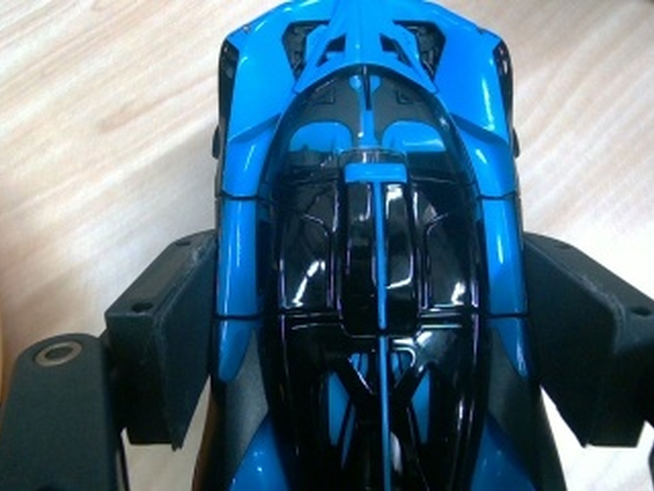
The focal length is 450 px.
**How distant is the surface at (422, 181) from the surface at (109, 164)? (in m)**
0.145 metres.

**How distant is the surface at (92, 356) from the surface at (303, 105)? (in m)**
0.059 metres.

**How distant is the surface at (644, 408) from the surface at (152, 406)? (in m)**
0.074 metres.

**Which lies at the greater depth: the surface at (109, 164) or the surface at (92, 356)?**
The surface at (109, 164).

**does the surface at (303, 105) sit closer to the lens than the surface at (152, 406) does
(Y/N)**
N.

